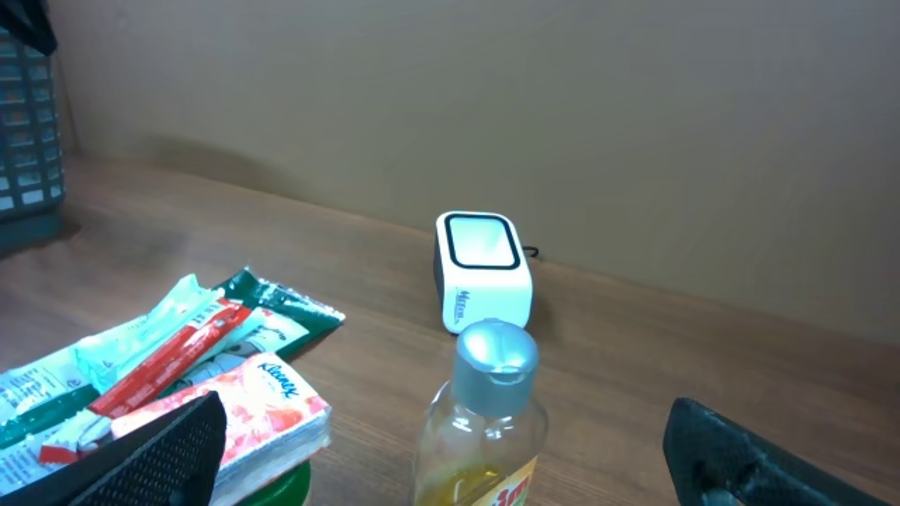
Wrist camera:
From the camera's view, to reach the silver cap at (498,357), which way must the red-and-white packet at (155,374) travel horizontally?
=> Right.
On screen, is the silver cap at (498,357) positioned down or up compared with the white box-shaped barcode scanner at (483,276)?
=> Down.
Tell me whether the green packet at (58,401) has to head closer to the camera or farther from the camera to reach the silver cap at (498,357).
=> Closer.
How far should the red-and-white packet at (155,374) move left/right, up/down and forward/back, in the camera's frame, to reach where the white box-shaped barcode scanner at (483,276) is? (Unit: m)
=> 0.234 metres right / 0.060 metres up / 0.136 metres forward.
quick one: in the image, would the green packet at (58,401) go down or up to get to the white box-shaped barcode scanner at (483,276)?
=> Up.
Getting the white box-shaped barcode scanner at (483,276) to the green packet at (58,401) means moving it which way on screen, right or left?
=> Left.
